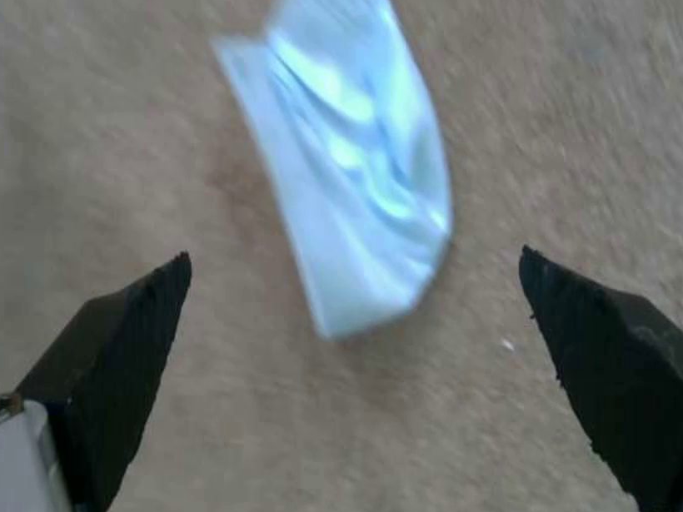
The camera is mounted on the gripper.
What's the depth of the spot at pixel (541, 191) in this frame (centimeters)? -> ~16.9 centimeters
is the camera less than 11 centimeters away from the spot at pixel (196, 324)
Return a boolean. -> False
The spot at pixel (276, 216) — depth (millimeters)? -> ~191 millimeters
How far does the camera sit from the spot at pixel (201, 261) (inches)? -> ~7.8 inches
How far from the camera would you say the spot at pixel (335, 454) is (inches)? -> ~7.4 inches
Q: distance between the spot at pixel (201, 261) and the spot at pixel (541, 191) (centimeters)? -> ~15.6 centimeters
